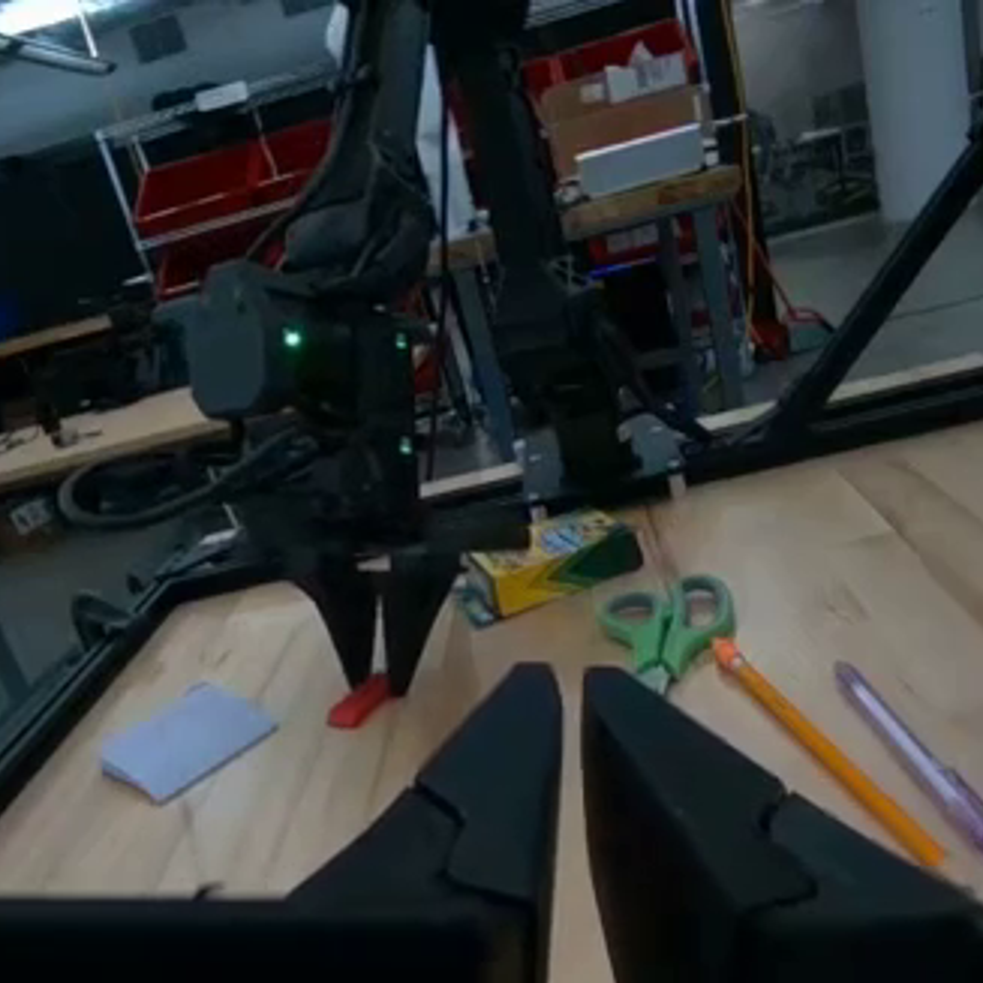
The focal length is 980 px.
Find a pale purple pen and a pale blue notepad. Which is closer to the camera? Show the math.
Pale purple pen: pixel (945, 786), depth ≈ 35.9 cm
Pale blue notepad: pixel (157, 756), depth ≈ 56.6 cm
Compare the depths: 35.9 < 56.6
Answer: pale purple pen
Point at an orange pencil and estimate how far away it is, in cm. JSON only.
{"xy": [825, 750], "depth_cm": 39.8}
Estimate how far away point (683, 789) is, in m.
0.075
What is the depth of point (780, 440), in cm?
73.7
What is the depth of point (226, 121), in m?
4.557
